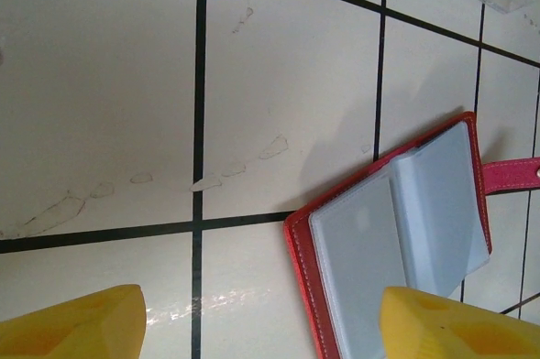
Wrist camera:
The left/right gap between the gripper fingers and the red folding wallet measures 17.8 cm right.
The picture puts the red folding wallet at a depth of 23.8 cm.
